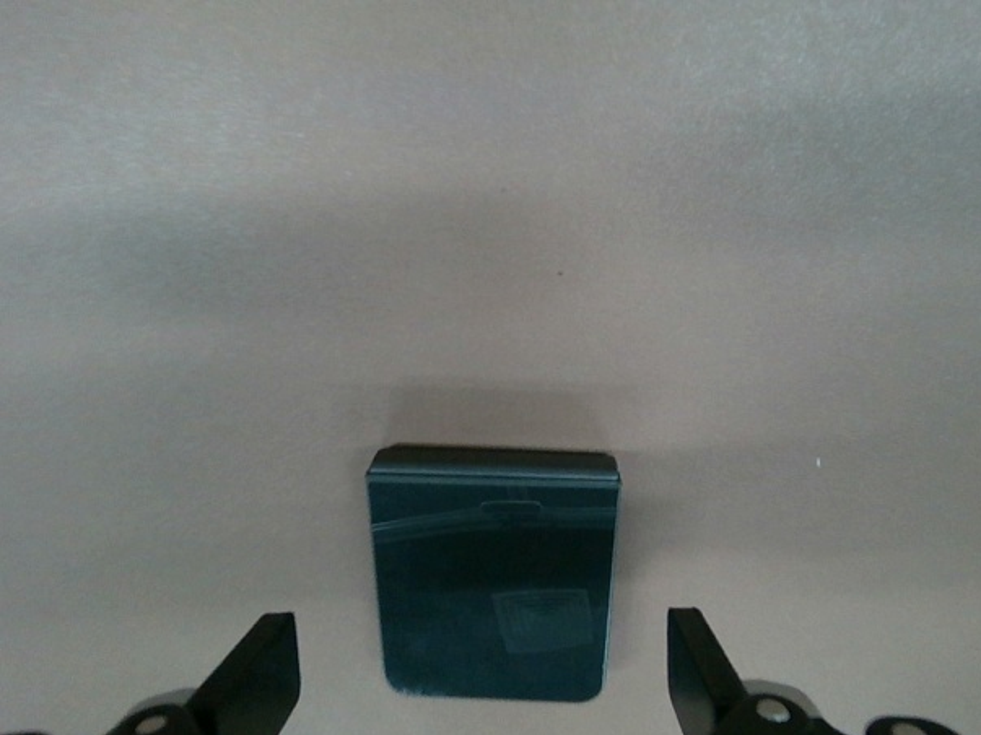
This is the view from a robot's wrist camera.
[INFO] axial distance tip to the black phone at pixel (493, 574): 1.7 cm.
